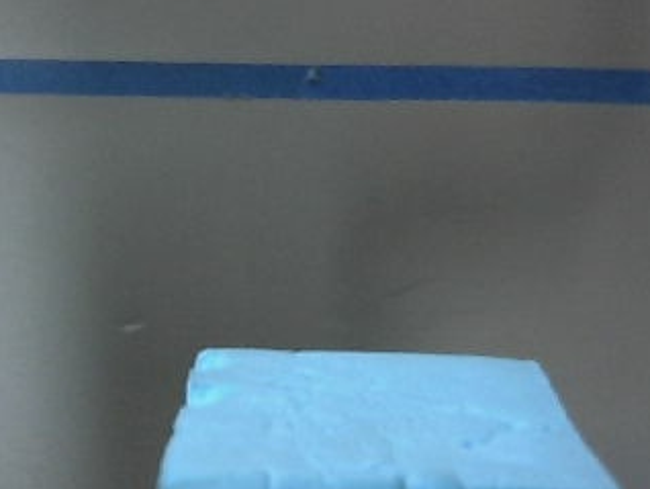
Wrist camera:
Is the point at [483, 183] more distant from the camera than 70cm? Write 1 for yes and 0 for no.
0
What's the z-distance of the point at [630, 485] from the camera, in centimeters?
29.9cm
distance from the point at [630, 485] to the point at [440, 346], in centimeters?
7.5cm
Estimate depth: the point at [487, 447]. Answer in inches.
5.2in
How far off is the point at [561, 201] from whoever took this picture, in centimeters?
28.1cm
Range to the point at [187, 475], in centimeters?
12.4cm
